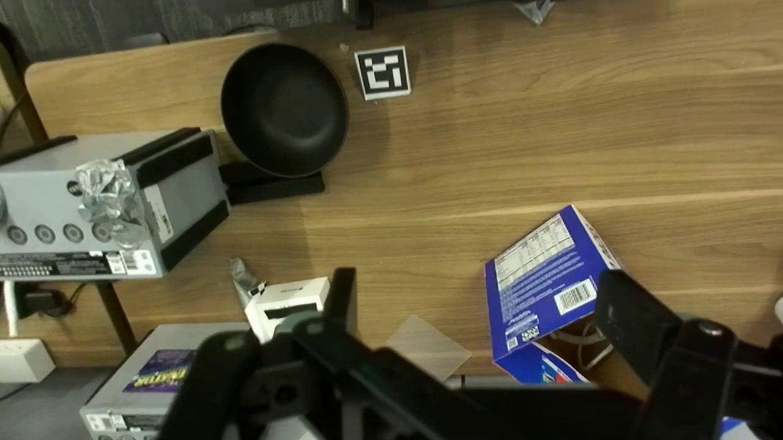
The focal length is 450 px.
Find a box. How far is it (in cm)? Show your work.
Location: (542, 274)
Edges: (490, 332), (597, 234)
Apparent size = √((597 − 490)² + (332 − 234)²) = 145 px
Actual size ≈ 19.0 cm
Depth = focal length × actual size / apparent size = 450 × 19.0 / 145 = 59.0 cm
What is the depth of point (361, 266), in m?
0.747
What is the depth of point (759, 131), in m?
0.598
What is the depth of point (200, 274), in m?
0.794
